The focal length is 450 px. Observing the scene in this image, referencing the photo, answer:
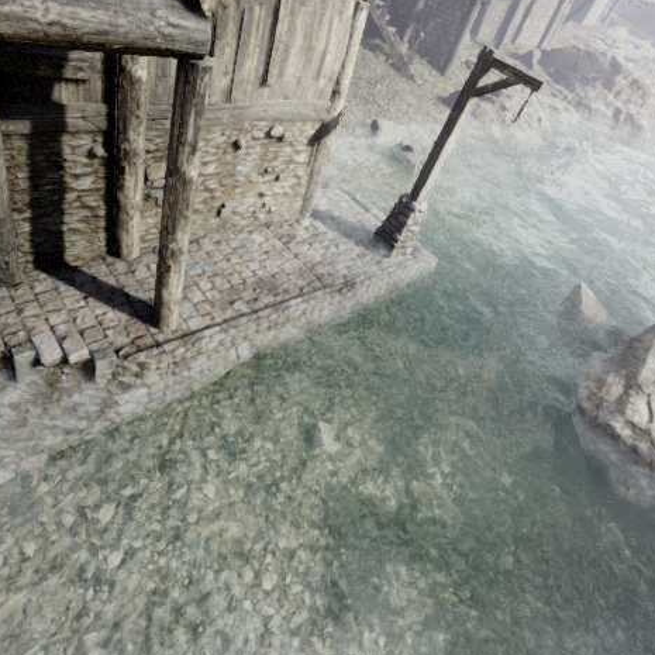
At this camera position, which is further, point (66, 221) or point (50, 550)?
point (66, 221)

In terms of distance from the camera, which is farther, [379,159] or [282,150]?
[379,159]

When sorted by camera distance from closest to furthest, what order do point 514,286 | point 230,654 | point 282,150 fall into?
point 230,654 → point 282,150 → point 514,286

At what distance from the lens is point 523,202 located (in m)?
18.1

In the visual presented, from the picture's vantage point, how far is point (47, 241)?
752cm

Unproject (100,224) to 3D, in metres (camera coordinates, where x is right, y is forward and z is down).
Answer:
(-4.22, 7.99, -1.92)

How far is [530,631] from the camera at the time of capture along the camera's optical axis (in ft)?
25.3

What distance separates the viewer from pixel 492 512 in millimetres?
8840

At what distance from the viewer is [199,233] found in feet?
32.3

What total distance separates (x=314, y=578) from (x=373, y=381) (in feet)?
13.2

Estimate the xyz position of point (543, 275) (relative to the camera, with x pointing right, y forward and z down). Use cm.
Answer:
(703, 1509, -179)

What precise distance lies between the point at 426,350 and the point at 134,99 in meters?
8.18

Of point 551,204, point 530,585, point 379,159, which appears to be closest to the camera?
point 530,585

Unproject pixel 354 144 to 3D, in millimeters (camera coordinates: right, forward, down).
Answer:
(974, 16109, -6815)

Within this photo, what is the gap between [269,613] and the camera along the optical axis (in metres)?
6.75

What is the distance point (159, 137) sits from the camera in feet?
24.6

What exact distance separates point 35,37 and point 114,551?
253 inches

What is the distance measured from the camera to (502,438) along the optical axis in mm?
10137

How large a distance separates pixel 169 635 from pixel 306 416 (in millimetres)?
3923

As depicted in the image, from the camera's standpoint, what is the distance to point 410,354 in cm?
1092

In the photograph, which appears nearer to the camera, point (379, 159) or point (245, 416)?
point (245, 416)

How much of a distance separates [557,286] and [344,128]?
9.28 m

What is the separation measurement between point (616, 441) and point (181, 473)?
8164 mm
